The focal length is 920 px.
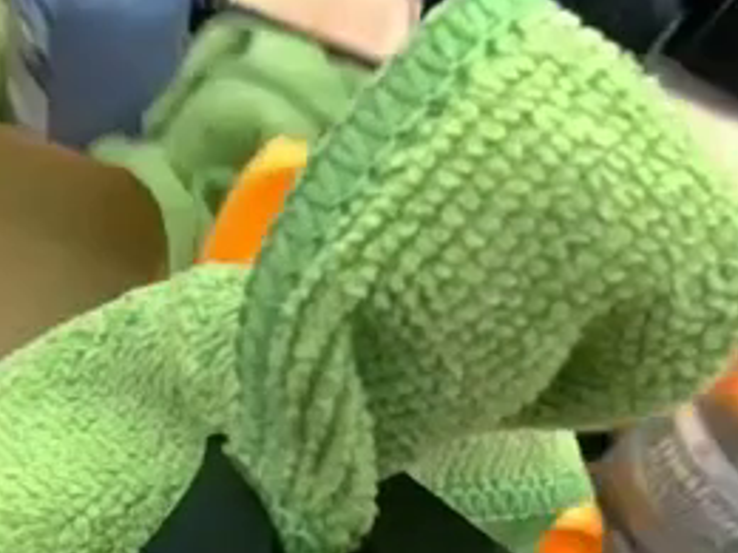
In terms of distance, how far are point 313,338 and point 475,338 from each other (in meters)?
0.02

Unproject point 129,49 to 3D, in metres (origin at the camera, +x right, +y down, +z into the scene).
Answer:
(-0.124, -0.118, 0.470)

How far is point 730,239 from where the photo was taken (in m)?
0.09

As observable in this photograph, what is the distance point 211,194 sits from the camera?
468mm

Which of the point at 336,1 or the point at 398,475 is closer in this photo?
the point at 398,475

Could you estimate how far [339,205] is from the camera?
83 millimetres

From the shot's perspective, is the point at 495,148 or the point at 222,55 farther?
the point at 222,55

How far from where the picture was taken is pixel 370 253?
0.269 feet

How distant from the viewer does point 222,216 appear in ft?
1.43

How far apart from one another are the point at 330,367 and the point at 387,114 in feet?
0.08

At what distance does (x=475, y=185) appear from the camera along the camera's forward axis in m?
0.08

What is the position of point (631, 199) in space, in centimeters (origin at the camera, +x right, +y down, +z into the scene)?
(2.2, -0.7, 8.7)

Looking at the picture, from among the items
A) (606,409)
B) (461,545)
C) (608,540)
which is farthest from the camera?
(608,540)

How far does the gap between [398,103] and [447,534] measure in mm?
38

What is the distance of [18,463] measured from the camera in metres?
0.11

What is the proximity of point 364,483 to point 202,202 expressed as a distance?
393mm

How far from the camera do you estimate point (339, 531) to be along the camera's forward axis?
80 millimetres

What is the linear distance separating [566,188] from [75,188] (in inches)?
16.82

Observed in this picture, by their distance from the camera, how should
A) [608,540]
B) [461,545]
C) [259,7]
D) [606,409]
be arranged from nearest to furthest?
[461,545], [606,409], [608,540], [259,7]

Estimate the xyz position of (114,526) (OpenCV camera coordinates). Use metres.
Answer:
(-0.030, 0.030, 0.105)

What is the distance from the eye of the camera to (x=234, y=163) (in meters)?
0.47

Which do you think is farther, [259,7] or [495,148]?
[259,7]
